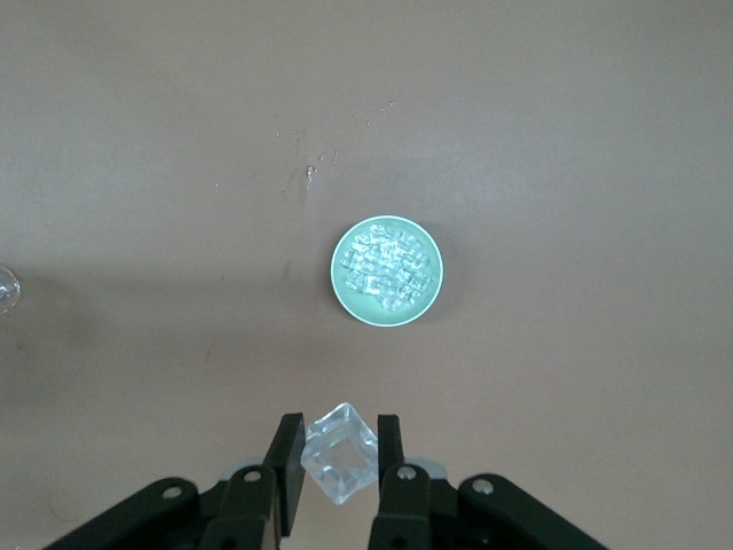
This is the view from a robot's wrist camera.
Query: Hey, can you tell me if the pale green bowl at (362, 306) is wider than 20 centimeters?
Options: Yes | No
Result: No
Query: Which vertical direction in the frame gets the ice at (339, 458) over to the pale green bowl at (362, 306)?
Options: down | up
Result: up
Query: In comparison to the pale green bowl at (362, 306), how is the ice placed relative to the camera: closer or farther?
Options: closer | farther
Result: closer
